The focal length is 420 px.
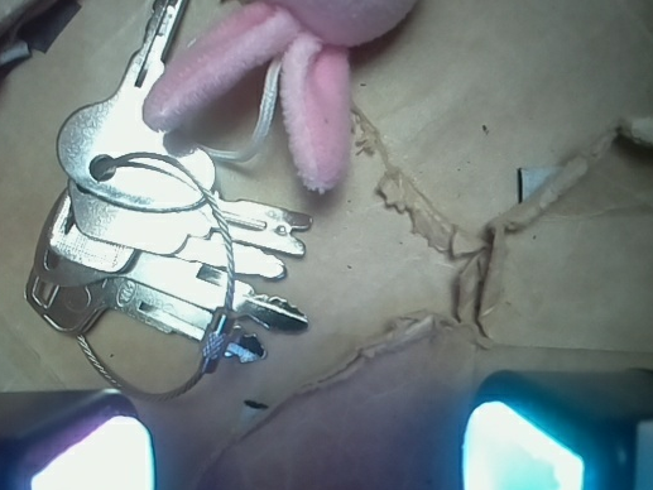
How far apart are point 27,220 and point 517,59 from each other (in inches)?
4.57

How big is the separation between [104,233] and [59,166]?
0.02 m

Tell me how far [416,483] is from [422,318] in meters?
0.04

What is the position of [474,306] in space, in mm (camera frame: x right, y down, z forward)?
(32, 13, 91)

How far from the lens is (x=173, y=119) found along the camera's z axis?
0.249ft

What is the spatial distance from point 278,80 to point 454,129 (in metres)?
0.04

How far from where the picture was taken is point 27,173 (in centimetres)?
8.9

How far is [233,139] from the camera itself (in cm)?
9.1

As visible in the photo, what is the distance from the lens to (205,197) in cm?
9.0

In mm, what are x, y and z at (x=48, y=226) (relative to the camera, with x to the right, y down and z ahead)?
(-63, -5, 88)

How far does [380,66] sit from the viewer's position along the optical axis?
0.306ft

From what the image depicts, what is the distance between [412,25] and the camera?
0.09m

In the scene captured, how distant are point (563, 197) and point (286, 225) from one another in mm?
59

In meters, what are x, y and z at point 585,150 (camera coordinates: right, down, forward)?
(0.051, -0.019, 0.085)

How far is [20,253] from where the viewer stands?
8.9 centimetres

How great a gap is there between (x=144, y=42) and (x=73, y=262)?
2.04 inches

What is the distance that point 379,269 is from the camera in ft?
0.30

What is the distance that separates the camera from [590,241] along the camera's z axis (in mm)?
91
